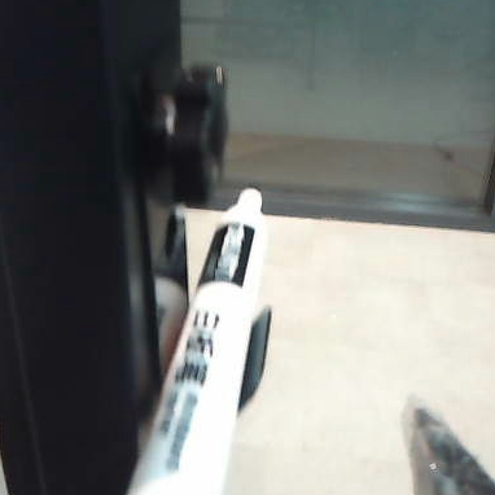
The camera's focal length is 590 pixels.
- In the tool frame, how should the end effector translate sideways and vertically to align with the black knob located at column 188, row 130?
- 0.1 cm left, 4.3 cm up
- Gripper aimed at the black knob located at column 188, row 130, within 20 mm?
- Nope
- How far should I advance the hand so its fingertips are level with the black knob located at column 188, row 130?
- Roughly 1.8 cm
